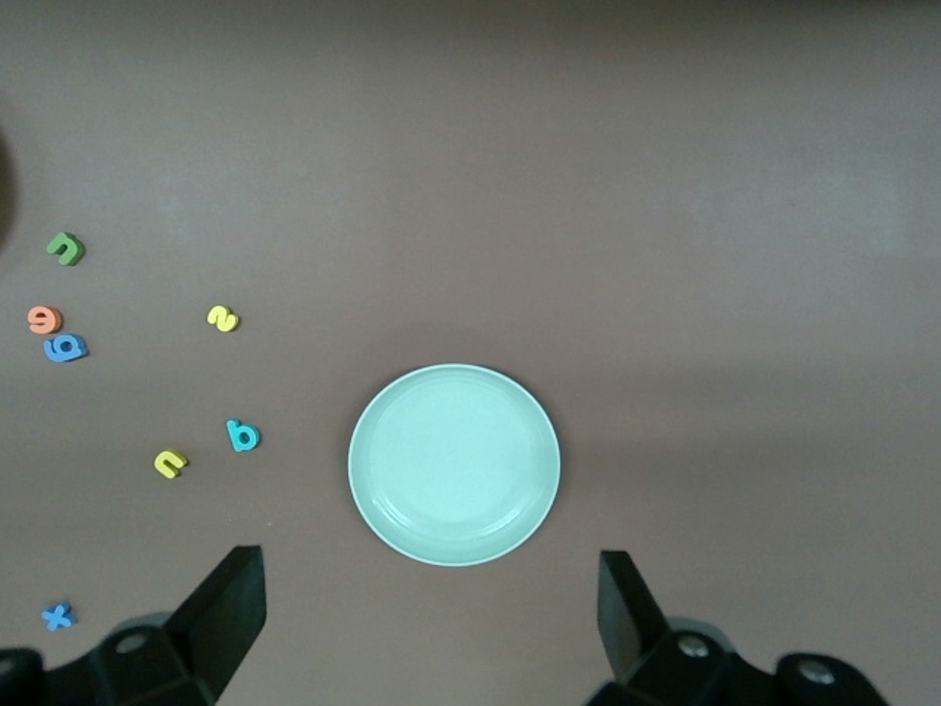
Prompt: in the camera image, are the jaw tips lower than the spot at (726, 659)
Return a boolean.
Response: false

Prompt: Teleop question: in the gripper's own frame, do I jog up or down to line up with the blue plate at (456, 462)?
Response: down

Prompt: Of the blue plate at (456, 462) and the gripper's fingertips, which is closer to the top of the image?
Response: the blue plate at (456, 462)

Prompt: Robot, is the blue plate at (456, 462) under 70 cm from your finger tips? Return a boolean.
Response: true

